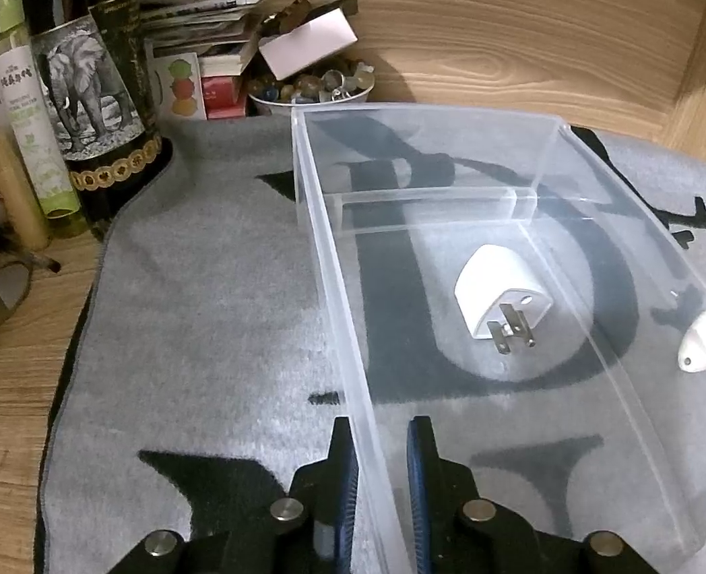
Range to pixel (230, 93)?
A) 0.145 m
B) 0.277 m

B

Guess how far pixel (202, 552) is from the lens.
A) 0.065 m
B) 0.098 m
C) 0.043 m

A

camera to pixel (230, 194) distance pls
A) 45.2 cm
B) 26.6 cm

B

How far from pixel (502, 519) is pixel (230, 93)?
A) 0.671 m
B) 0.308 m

B

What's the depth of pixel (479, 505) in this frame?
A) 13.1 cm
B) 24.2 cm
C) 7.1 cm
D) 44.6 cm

C

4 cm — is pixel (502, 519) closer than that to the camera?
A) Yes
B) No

B

